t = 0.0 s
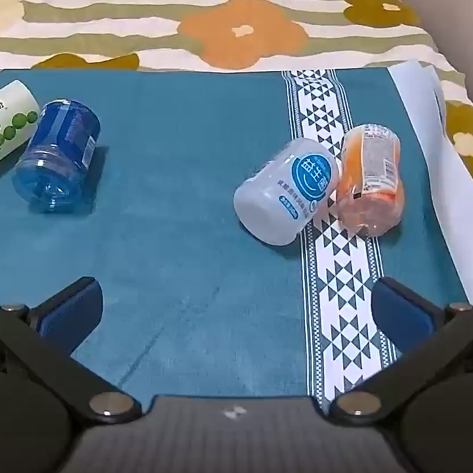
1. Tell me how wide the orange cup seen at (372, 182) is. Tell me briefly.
Around 5.4 cm across.
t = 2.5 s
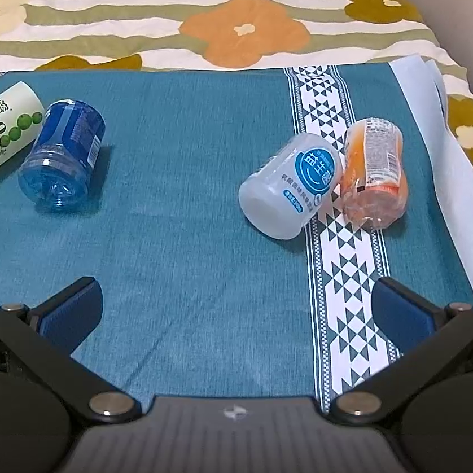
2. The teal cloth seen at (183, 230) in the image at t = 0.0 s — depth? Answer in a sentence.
It's 35.6 cm away.
